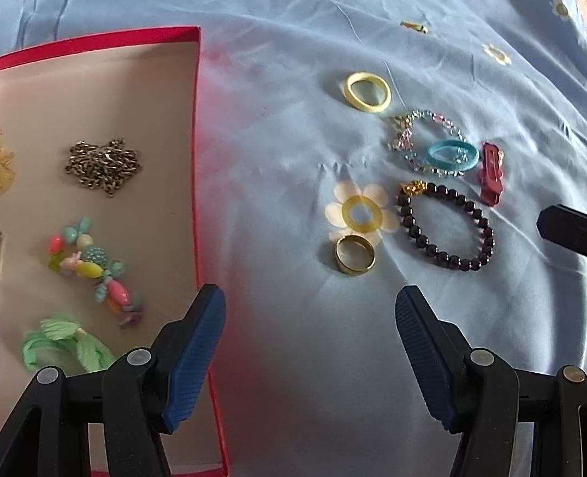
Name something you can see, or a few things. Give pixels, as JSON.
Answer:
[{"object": "dark chain", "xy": [105, 166]}, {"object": "yellow ring", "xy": [368, 92]}, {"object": "gold ring", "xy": [354, 255]}, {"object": "red-rimmed tray", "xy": [195, 102]}, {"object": "dark bead bracelet", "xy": [445, 228]}]

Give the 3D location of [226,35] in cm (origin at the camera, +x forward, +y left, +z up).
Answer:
(23.7, 5.8, 16.5)

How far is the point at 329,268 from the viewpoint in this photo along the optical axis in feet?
0.57

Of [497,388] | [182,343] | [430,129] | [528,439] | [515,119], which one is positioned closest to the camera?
[497,388]

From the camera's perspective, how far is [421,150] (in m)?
0.22

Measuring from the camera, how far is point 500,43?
351mm

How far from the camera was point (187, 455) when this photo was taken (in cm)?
12.4

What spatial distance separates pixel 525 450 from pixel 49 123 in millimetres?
368

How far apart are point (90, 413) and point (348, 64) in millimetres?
272

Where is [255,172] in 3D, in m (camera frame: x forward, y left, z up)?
(0.194, 0.023, 0.038)

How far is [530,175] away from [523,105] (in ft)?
0.34

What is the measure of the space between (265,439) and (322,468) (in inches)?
1.10

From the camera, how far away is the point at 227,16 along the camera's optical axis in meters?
0.24

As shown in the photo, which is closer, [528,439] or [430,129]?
[528,439]

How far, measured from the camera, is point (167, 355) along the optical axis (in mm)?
80

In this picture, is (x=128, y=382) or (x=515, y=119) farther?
(x=515, y=119)

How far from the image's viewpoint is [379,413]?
13.4 cm

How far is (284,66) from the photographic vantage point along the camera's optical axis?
0.24 m
